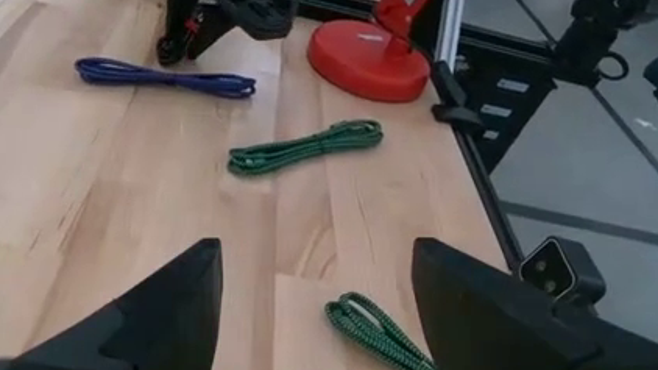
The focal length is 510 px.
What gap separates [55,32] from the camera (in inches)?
19.20

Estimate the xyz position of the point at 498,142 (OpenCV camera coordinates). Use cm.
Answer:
(26.2, -6.6, 82.2)

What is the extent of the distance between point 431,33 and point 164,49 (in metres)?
0.352

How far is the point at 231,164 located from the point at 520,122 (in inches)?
21.46

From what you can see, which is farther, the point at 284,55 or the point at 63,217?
the point at 284,55

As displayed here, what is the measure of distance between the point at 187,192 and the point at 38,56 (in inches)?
8.73

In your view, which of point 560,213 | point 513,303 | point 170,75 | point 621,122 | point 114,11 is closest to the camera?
point 513,303

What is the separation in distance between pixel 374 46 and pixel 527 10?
358.3 cm

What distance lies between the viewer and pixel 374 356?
332 millimetres

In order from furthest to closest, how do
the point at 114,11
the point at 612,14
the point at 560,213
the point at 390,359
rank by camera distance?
the point at 560,213, the point at 612,14, the point at 114,11, the point at 390,359

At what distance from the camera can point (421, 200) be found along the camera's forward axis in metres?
0.468

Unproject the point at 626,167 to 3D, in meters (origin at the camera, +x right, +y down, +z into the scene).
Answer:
(1.456, -0.086, 2.643)

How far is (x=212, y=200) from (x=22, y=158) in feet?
0.480

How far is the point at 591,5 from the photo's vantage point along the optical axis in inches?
29.27

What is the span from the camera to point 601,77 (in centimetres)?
79.7

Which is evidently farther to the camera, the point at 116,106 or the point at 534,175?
the point at 534,175

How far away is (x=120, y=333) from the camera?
0.207 ft

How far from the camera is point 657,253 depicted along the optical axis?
85.02 inches

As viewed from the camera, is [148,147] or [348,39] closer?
[148,147]

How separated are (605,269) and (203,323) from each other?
2.183 m

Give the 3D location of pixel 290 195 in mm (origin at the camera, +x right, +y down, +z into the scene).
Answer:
(-33, 9, 419)

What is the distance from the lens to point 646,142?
2.938 metres

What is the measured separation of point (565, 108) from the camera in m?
2.963
